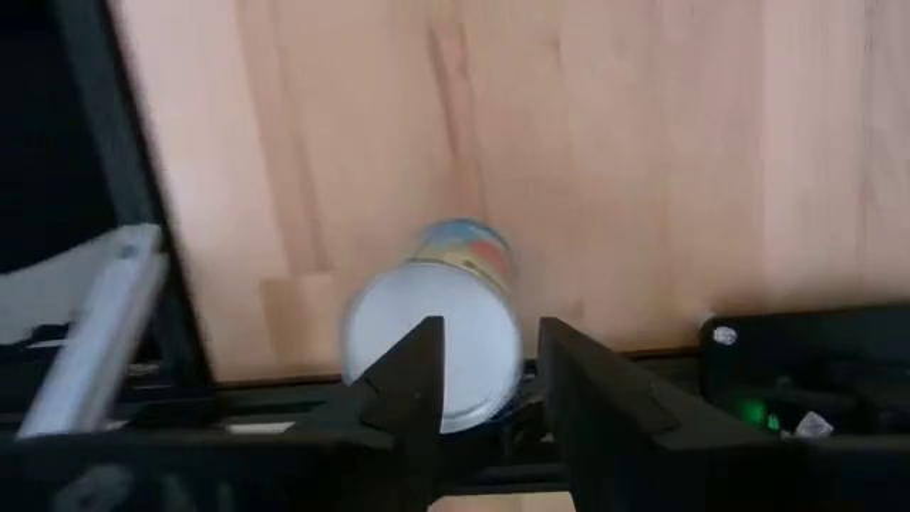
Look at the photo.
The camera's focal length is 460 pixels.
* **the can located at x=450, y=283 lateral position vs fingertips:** left: 1.2 centimetres
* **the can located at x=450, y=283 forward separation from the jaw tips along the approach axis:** 5.4 centimetres
